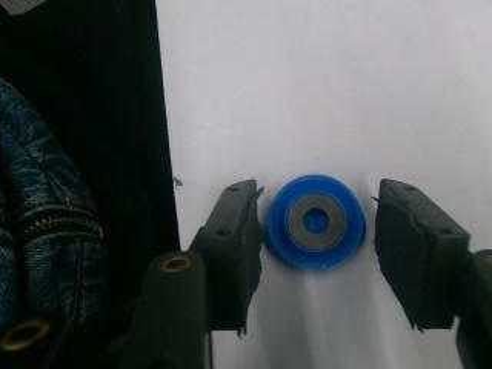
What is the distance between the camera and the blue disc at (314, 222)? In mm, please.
Maybe 104 mm.
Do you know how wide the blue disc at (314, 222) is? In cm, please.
3.0 cm or so.
